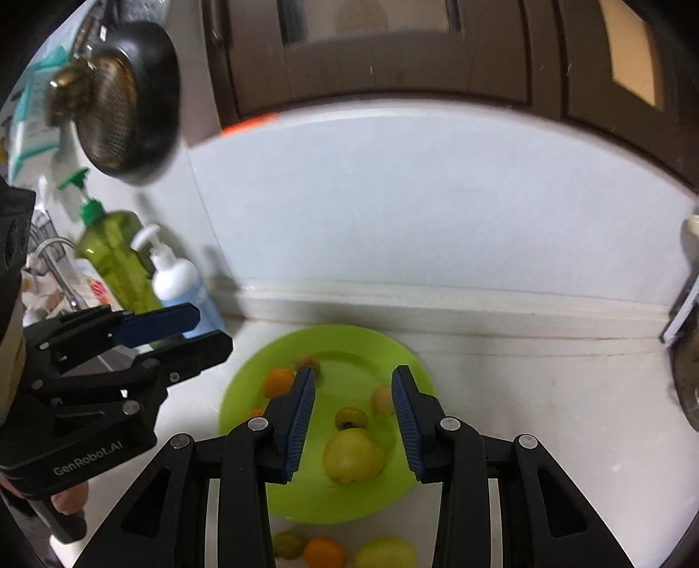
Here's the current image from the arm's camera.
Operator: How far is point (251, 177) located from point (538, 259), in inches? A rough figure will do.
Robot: 12 in
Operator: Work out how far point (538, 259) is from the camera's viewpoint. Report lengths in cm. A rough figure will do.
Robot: 24 cm
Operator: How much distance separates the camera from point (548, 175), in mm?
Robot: 179 mm
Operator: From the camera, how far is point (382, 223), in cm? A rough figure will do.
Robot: 26 cm
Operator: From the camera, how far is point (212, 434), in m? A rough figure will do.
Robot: 0.24 m
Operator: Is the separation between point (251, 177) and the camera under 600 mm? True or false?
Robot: true
